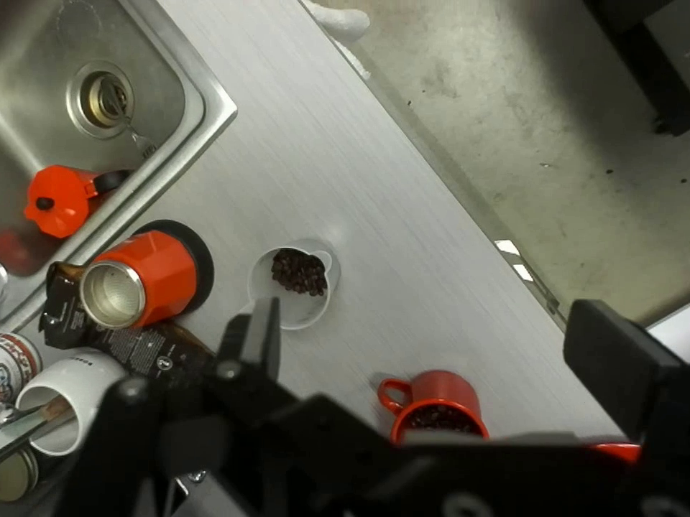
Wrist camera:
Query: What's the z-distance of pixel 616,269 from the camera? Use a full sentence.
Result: Seen from the camera, pixel 616,269 lies at a depth of 57.5 inches.
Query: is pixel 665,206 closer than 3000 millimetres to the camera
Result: yes
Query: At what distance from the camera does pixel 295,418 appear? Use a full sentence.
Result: Pixel 295,418 has a depth from the camera of 3.7 inches.
